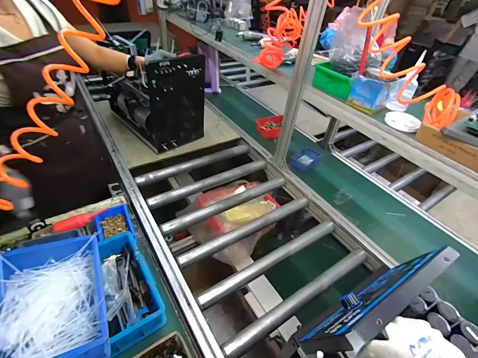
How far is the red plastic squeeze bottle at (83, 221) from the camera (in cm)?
80.2
